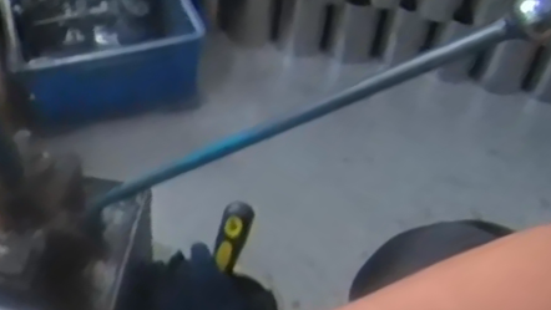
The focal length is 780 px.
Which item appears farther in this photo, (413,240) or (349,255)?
(349,255)

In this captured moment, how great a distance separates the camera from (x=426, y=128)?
1.275 metres

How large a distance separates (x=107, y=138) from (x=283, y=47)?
1.212 feet

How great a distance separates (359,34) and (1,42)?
62.8 cm

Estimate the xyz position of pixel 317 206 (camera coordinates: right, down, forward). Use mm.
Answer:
(64, 79, 1209)

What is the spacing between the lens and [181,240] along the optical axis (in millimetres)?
1294

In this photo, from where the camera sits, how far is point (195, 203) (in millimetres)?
1255

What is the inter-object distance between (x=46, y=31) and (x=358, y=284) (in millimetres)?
911

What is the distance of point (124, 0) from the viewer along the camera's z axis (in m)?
1.365

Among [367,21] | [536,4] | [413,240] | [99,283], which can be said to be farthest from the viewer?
[367,21]

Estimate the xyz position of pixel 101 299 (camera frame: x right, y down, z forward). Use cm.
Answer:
(-16.7, 13.9, 74.3)

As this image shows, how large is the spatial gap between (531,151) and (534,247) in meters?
0.907

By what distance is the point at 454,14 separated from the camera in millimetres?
1347

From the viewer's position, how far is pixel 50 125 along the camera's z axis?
48.32 inches

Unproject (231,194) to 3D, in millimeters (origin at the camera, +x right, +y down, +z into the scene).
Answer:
(-70, 63, 1242)

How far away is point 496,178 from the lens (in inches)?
49.94

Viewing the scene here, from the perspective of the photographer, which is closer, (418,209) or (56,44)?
(418,209)

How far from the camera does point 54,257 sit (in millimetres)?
710

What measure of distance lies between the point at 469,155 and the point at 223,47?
458 millimetres

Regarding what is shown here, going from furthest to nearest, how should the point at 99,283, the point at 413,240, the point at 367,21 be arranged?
the point at 367,21 → the point at 99,283 → the point at 413,240

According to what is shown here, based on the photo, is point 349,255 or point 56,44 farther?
point 56,44

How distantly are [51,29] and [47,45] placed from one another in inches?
1.13

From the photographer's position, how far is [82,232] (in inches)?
28.78
